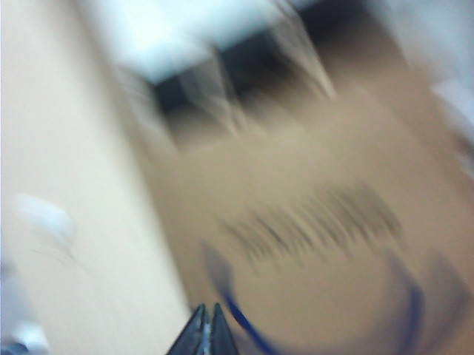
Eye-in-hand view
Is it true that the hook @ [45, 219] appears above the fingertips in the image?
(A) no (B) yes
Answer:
B
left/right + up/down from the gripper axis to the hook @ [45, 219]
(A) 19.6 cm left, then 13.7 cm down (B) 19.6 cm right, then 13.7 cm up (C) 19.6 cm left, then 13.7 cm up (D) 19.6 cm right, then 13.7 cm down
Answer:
A
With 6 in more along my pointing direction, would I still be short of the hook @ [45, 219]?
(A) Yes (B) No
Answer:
A
